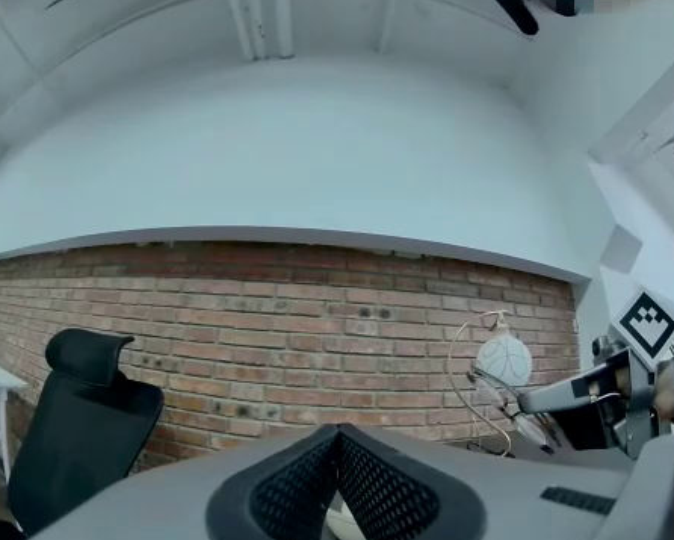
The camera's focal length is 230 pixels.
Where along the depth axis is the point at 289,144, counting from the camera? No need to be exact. About 35 in.
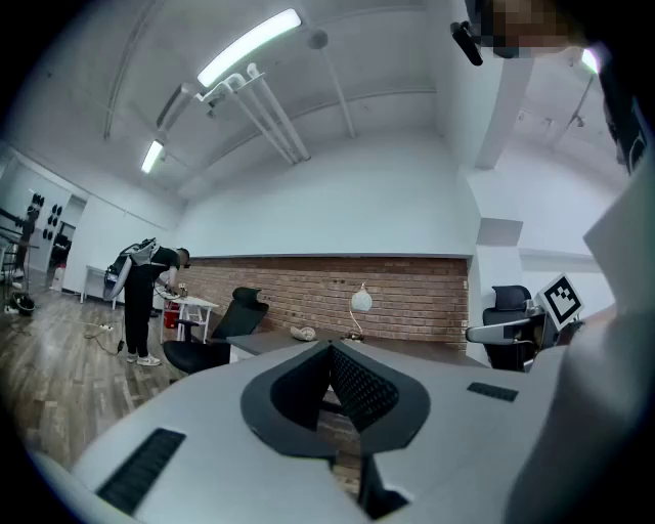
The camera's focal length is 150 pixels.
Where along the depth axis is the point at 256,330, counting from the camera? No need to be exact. About 62 in.
